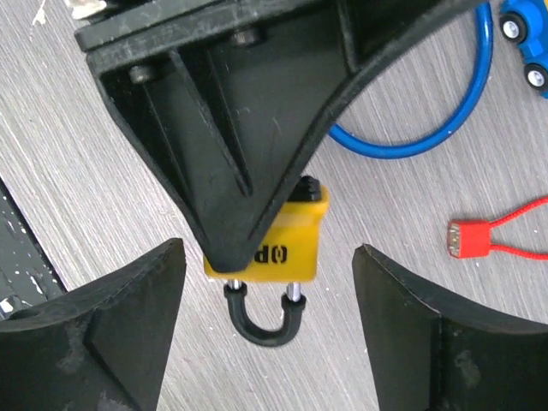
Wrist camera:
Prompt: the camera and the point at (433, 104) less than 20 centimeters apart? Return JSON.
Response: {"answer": false}

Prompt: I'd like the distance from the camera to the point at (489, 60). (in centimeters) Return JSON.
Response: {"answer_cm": 31.6}

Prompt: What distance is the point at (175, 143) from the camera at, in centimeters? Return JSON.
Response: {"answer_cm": 11.0}

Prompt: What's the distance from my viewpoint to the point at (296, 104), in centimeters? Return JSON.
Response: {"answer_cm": 9.7}

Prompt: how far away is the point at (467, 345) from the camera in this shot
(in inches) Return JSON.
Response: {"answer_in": 2.5}

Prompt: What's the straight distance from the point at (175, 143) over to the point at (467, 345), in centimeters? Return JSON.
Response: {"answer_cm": 8.9}

